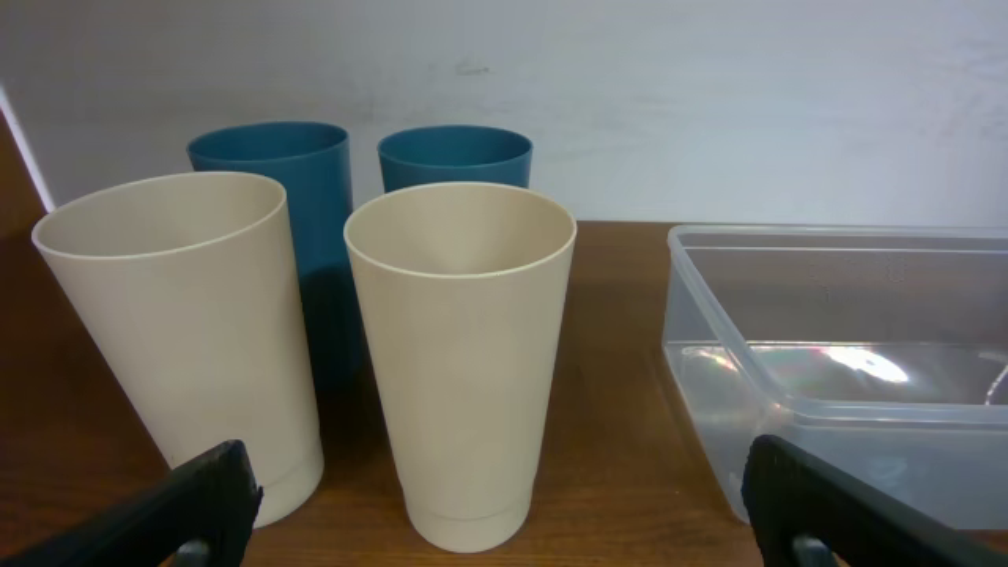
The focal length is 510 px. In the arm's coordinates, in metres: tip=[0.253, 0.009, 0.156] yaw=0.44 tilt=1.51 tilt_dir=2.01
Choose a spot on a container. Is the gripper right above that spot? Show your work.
Container: at (835, 339)
Going straight down, the gripper lands: below the image
Error right in the image ~ 0.273 m
Error up in the image ~ 0.275 m
Image right, in the arm's axes = (cos(yaw), sin(yaw)) = (cos(0.44), sin(0.44)) = (0.905, 0.426)
Image up, in the arm's axes = (-sin(yaw), cos(yaw)) = (-0.426, 0.905)
Move = error right * image right + error up * image up = 0.273 * (0.905, 0.426) + 0.275 * (-0.426, 0.905) = (0.130, 0.365) m
New position = tip + move = (0.253, 0.009) + (0.130, 0.365) = (0.383, 0.374) m
Distance to move = sqrt(0.130**2 + 0.365**2) = 0.387 m
Lined up (within 0.02 m)? 0.387 >= 0.02, so no
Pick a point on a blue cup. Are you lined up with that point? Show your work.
Blue cup: at (481, 150)
Going straight down, the gripper lands: below the image
Error right in the image ~ -0.017 m
Error up in the image ~ 0.265 m
Image right, in the arm's axes = (cos(yaw), sin(yaw)) = (cos(0.44), sin(0.44)) = (0.905, 0.426)
Image up, in the arm's axes = (-sin(yaw), cos(yaw)) = (-0.426, 0.905)
Move = error right * image right + error up * image up = -0.017 * (0.905, 0.426) + 0.265 * (-0.426, 0.905) = (-0.128, 0.233) m
New position = tip + move = (0.253, 0.009) + (-0.128, 0.233) = (0.125, 0.242) m
Distance to move = sqrt((-0.128)**2 + 0.233**2) = 0.266 m
Lined up (within 0.02 m)? 0.266 >= 0.02, so no
